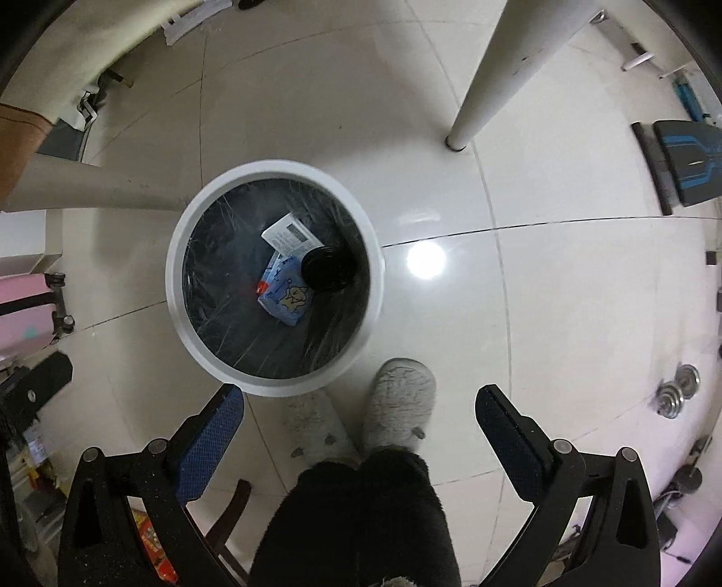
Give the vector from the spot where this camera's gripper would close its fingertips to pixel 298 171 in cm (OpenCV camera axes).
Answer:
(-5.3, -15.5, 9.1)

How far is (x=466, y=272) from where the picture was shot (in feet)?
1.568

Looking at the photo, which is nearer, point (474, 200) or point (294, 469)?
point (474, 200)

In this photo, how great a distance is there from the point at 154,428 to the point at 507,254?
100.8cm

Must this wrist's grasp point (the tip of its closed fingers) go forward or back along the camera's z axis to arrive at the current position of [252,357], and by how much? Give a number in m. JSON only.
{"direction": "forward", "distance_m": 0.196}

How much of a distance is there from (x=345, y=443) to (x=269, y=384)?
0.275 meters

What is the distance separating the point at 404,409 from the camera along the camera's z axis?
47.3 cm

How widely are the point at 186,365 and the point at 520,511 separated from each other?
3.400 feet

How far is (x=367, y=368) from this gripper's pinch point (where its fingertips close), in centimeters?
40.0

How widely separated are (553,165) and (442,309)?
0.405m

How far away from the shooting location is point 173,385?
0.572 metres

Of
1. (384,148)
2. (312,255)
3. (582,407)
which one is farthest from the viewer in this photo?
(582,407)

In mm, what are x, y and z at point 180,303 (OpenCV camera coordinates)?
(-197, -5, 265)

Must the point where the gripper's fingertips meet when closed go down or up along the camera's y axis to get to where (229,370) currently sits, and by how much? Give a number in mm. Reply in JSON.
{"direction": "down", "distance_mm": 34}

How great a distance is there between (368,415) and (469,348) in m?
0.229

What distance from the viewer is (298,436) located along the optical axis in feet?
1.577

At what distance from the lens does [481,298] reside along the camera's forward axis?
48.4 centimetres

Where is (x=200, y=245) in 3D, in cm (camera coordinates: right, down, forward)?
(-18.8, -7.4, 29.0)

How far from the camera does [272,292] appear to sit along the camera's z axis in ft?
1.308

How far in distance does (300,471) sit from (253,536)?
0.438 meters

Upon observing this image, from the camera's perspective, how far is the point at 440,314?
1.622 feet

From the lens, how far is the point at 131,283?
0.544 m

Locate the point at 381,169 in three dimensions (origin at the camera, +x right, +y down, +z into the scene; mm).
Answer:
(43, -247, 455)

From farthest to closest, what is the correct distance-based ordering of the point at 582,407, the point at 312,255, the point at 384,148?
the point at 582,407 > the point at 384,148 > the point at 312,255

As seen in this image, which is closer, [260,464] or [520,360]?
[520,360]

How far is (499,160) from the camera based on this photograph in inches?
17.09

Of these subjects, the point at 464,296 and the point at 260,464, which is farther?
the point at 260,464
